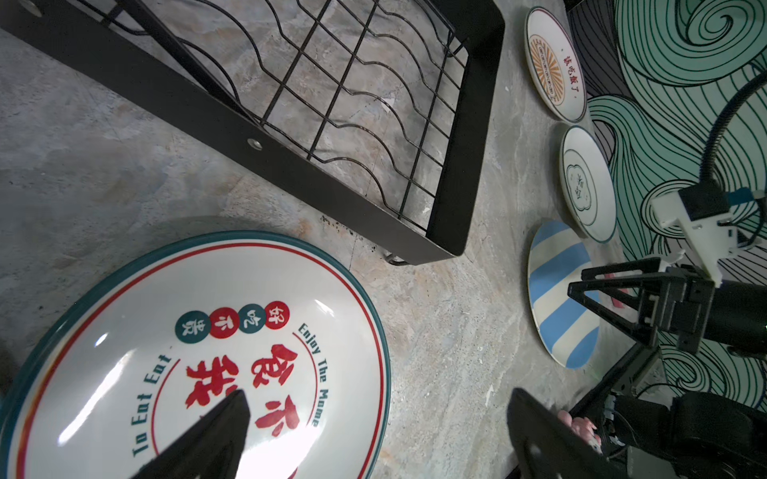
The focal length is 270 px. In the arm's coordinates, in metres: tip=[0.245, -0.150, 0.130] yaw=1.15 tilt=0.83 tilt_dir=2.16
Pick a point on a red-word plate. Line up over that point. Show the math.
Red-word plate: pixel (199, 352)
Where the gripper would land: (292, 353)
Gap right in the image ~ -0.057 m
Gap up in the image ~ 0.005 m
Image right, in the arm's axes = (cos(yaw), sin(yaw)) = (cos(1.15), sin(1.15)) = (0.408, 0.913)
Image up, in the arm's axes = (-sin(yaw), cos(yaw)) = (-0.913, 0.408)
Move = gap right * image right + gap up * image up = -0.057 * (0.408, 0.913) + 0.005 * (-0.913, 0.408) = (-0.028, -0.050) m
Goal = tip + move = (0.245, -0.150) + (-0.028, -0.050) = (0.217, -0.200) m
Length of the move = sqrt((-0.028)**2 + (-0.050)**2) = 0.057 m
Lined up to begin with (within 0.02 m)? 0.057 >= 0.02, so no
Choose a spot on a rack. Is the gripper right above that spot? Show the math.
Rack: pixel (458, 187)
Where the gripper would land: (292, 353)
Gap right in the image ~ 0.125 m
Gap up in the image ~ 0.127 m
Image right, in the arm's axes = (cos(yaw), sin(yaw)) = (cos(1.15), sin(1.15)) = (0.408, 0.913)
Image up, in the arm's axes = (-sin(yaw), cos(yaw)) = (-0.913, 0.408)
Move = gap right * image right + gap up * image up = 0.125 * (0.408, 0.913) + 0.127 * (-0.913, 0.408) = (-0.065, 0.166) m
Goal = tip + move = (0.245, -0.150) + (-0.065, 0.166) = (0.180, 0.016) m
Length of the move = sqrt((-0.065)**2 + 0.166**2) = 0.178 m
Lined up (within 0.02 m)? 0.178 >= 0.02, so no
